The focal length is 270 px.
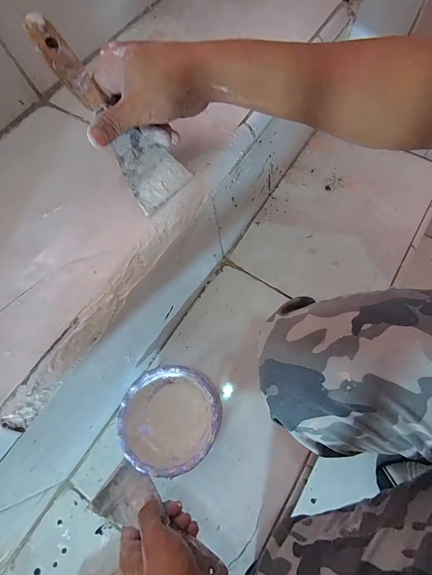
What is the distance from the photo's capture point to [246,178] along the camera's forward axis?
15.39 inches

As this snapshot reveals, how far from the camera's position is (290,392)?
0.239 meters

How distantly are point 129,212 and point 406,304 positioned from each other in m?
0.304

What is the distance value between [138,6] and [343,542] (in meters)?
0.761

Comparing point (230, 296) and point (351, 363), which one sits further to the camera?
point (230, 296)

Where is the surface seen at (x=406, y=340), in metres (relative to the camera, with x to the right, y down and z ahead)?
(0.165, 0.046, 0.226)

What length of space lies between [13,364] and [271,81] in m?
0.347

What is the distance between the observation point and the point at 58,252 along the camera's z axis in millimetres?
297

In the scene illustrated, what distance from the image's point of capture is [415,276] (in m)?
0.619

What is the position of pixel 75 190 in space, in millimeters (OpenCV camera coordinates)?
(-162, -114, 324)

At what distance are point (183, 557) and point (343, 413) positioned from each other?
210mm

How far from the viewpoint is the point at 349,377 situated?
225 millimetres

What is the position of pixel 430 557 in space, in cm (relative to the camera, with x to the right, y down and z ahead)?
(20.3, 25.5, 24.8)

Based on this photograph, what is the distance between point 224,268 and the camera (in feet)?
1.569

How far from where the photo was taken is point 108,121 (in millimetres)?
256

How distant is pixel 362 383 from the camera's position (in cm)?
22.3

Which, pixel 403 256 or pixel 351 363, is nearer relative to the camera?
pixel 351 363

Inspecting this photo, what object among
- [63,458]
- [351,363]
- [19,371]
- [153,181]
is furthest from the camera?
[63,458]

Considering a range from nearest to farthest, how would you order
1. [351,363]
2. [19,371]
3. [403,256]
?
[351,363], [19,371], [403,256]

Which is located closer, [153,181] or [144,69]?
[144,69]

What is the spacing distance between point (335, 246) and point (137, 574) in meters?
0.497

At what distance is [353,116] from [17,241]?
372 millimetres

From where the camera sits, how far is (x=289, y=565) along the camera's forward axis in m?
0.285
